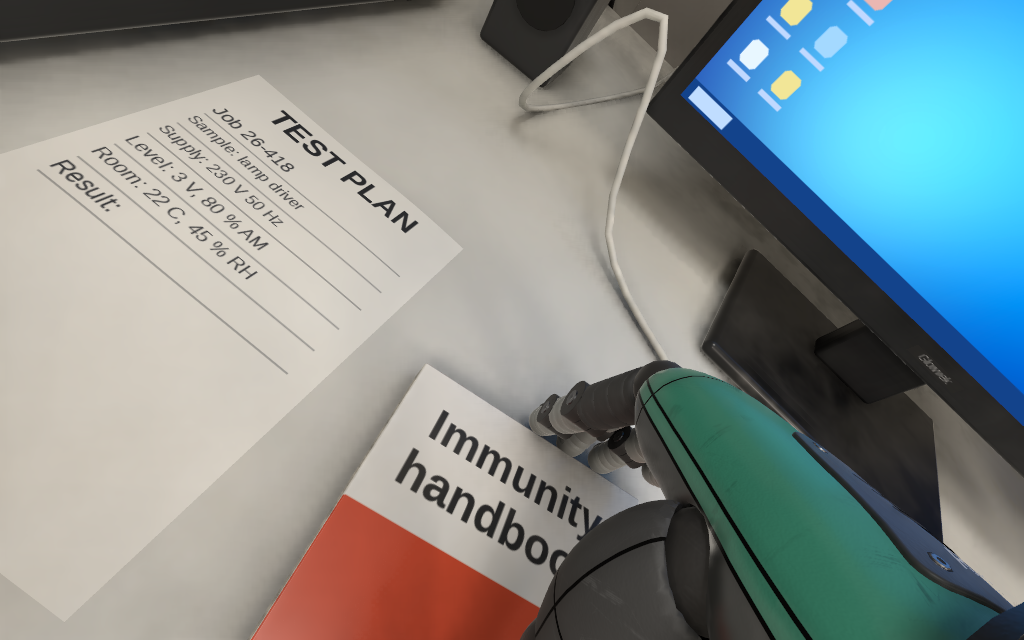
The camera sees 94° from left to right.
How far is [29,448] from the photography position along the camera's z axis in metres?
0.146

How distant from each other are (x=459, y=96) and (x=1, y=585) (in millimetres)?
332

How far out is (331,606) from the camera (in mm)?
150

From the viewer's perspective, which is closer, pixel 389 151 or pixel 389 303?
pixel 389 303

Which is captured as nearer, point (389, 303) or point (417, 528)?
point (417, 528)

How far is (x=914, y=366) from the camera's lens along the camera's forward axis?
1.011 feet

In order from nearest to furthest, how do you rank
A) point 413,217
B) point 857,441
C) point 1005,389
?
point 413,217 → point 1005,389 → point 857,441

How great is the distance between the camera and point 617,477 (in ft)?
0.798

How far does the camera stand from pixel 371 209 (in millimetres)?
253

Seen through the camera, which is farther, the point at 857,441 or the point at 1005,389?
the point at 857,441

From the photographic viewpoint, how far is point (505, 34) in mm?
384

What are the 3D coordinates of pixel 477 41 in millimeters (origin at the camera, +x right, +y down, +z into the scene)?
(-29, -230, 394)

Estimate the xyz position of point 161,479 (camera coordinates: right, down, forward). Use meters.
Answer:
(-0.116, 0.053, 0.157)

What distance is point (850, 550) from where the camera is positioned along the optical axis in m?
0.069

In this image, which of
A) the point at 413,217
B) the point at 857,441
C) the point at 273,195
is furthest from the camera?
the point at 857,441

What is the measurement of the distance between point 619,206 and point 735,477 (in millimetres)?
309

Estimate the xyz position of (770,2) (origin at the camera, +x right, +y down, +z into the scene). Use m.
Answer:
(0.137, -0.168, 0.251)

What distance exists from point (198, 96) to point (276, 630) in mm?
242

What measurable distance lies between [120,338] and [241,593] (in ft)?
0.326

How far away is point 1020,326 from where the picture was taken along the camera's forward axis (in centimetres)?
26.7

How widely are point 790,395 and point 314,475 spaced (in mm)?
306

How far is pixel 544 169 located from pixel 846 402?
0.287m

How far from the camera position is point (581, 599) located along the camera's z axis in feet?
0.306
